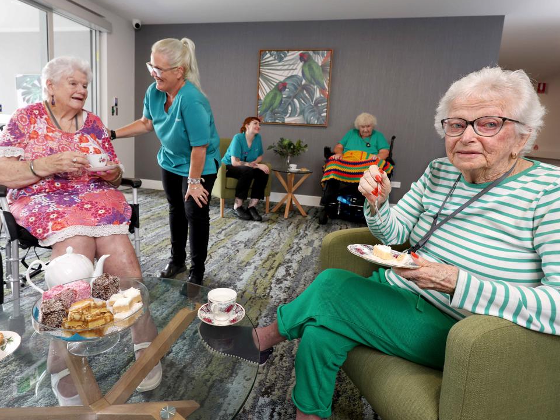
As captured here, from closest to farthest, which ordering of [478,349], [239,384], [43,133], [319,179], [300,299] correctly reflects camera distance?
[478,349] < [239,384] < [300,299] < [43,133] < [319,179]

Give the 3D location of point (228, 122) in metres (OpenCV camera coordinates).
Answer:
(-0.76, -1.28, 5.18)

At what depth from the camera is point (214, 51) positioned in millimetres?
5050

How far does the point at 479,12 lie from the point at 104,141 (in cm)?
441

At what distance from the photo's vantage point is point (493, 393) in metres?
0.73

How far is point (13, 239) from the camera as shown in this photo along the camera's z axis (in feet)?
4.70

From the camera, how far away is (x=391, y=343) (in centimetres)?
95

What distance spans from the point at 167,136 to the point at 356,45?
3602 mm

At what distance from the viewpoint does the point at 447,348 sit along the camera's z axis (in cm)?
75

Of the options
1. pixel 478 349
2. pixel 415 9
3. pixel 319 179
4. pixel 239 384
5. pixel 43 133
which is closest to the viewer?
pixel 478 349

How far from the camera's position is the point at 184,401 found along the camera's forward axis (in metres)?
0.79

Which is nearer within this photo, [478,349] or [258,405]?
[478,349]

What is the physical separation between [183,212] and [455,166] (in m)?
1.62

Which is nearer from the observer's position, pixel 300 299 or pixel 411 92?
pixel 300 299

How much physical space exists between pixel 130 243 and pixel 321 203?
2837 mm

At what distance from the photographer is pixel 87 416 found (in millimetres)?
754

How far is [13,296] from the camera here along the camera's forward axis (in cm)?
149

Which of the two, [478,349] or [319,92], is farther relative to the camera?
[319,92]

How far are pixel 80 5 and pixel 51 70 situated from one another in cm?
335

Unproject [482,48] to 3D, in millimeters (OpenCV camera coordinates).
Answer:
(2442, -1951, 4305)

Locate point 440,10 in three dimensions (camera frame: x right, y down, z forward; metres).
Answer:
(1.87, -2.32, 4.14)

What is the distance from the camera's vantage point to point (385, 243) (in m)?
1.25

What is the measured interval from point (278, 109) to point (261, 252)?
105 inches
